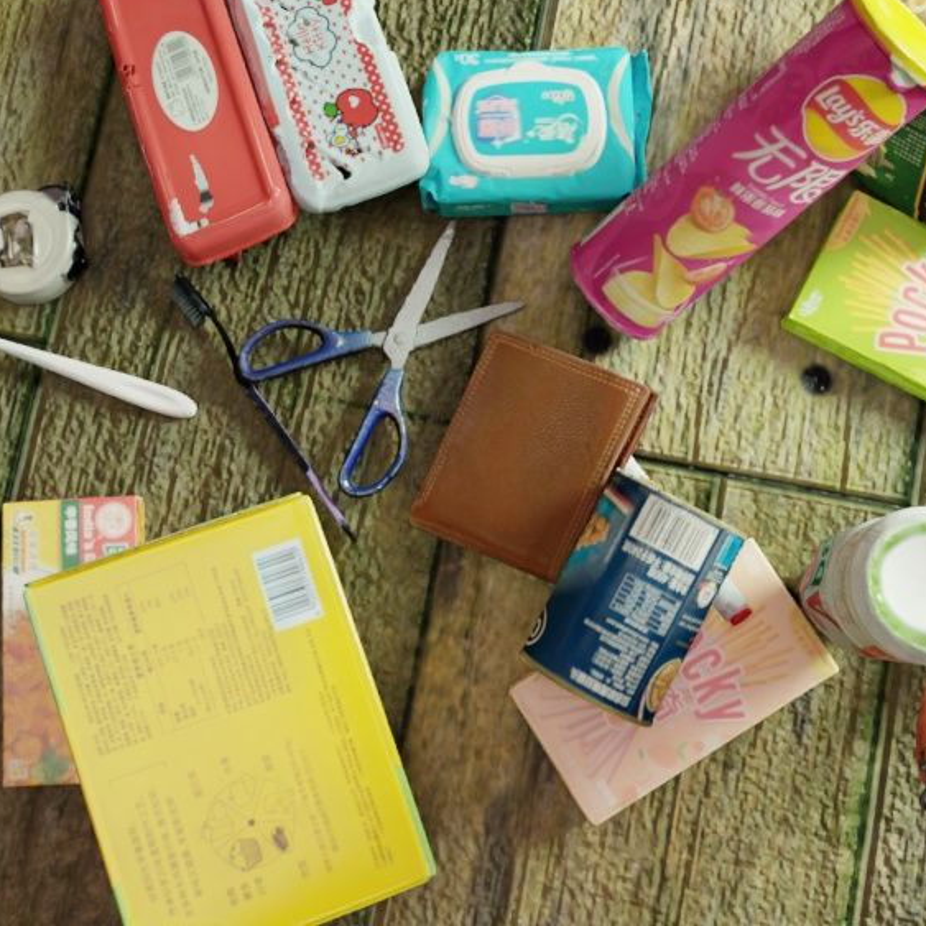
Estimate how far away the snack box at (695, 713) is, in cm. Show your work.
Edge pixels: (549, 759), (795, 601)
Actual size across the view ≈ 15.8 cm
Size in the image = √((795 − 549)² + (759 − 601)²) = 292 px
Focal length ≈ 1510 px
Distance = focal length × actual size ÷ size in the image = 1510 × 15.8 ÷ 292 = 81.7 cm
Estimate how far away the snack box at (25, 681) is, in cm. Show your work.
Edge pixels: (73, 500), (73, 785)
Actual size across the view ≈ 15.9 cm
Size in the image = 785 − 500 = 285 px
Distance = focal length × actual size ÷ size in the image = 1510 × 15.9 ÷ 285 = 84.2 cm
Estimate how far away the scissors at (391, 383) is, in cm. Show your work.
Edge pixels: (256, 386), (455, 224)
Actual size across the view ≈ 14.6 cm
Size in the image = √((455 − 256)² + (386 − 224)²) = 257 px
Distance = focal length × actual size ÷ size in the image = 1510 × 14.6 ÷ 257 = 85.8 cm
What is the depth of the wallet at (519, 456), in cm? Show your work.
Edge pixels: (575, 355), (486, 556)
Actual size across the view ≈ 12.0 cm
Size in the image = √((575 − 486)² + (556 − 355)²) = 220 px
Distance = focal length × actual size ÷ size in the image = 1510 × 12.0 ÷ 220 = 82.4 cm
